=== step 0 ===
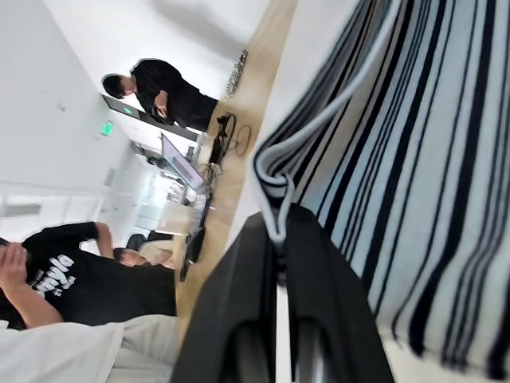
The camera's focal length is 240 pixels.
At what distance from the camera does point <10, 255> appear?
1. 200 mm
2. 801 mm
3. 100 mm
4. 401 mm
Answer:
2. 801 mm
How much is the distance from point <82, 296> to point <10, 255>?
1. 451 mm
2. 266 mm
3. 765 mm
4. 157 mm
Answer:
2. 266 mm
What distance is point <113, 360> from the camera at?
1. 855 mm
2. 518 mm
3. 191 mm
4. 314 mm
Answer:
2. 518 mm
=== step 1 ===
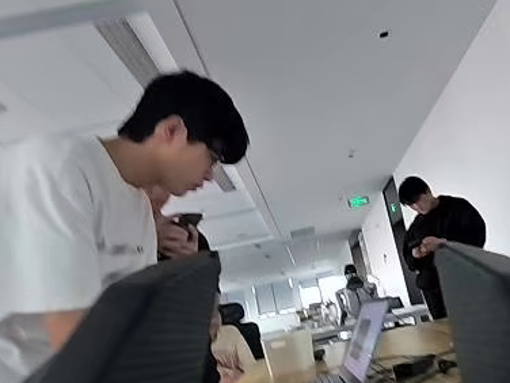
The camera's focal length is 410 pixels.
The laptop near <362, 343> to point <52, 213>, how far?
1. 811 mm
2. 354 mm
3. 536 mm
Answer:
1. 811 mm
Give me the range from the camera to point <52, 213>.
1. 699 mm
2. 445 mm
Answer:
1. 699 mm
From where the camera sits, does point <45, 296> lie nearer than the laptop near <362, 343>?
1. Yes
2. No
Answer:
1. Yes
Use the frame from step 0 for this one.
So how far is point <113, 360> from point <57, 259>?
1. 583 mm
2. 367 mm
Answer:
1. 583 mm
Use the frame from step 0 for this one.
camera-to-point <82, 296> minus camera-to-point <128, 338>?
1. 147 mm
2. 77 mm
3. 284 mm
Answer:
3. 284 mm
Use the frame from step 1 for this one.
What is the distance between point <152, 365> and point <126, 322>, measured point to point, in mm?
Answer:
9 mm
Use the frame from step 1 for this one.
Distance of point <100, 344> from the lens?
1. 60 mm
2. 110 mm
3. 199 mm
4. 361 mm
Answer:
1. 60 mm
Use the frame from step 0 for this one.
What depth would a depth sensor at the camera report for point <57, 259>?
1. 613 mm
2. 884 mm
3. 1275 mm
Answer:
2. 884 mm
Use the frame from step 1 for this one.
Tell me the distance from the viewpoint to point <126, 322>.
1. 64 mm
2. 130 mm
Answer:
1. 64 mm
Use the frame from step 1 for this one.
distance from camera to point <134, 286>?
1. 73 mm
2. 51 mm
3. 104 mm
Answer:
1. 73 mm
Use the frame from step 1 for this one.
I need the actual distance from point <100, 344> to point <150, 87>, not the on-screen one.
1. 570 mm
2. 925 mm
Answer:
2. 925 mm
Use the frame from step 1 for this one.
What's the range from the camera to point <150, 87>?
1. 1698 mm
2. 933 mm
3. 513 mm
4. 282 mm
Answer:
2. 933 mm
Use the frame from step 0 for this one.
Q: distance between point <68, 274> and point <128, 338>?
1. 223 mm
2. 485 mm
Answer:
2. 485 mm
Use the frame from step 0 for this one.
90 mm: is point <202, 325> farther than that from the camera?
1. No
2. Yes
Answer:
1. No
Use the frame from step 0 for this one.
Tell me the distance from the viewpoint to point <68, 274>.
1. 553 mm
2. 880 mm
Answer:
2. 880 mm
